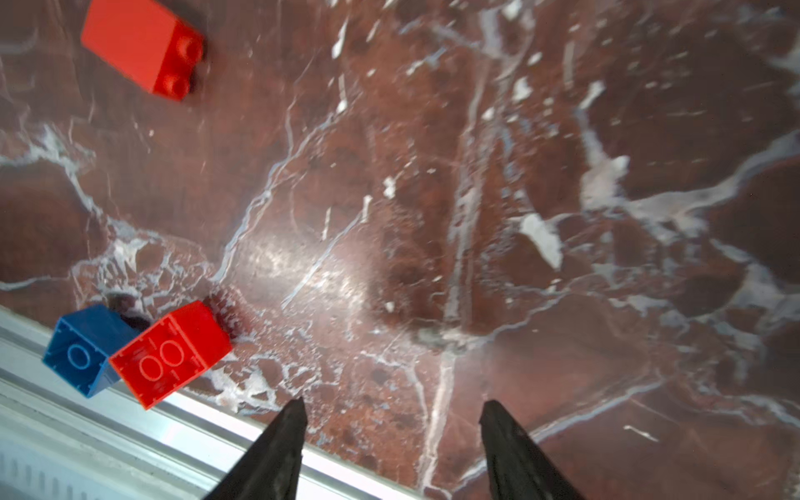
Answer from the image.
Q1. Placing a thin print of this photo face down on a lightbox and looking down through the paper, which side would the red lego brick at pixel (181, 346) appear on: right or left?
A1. right

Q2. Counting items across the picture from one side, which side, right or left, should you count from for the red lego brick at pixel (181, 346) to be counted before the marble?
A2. left

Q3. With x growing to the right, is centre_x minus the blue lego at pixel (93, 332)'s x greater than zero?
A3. yes

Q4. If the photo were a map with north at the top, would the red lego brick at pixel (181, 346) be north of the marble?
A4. no

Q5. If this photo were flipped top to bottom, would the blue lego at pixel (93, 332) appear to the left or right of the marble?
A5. left

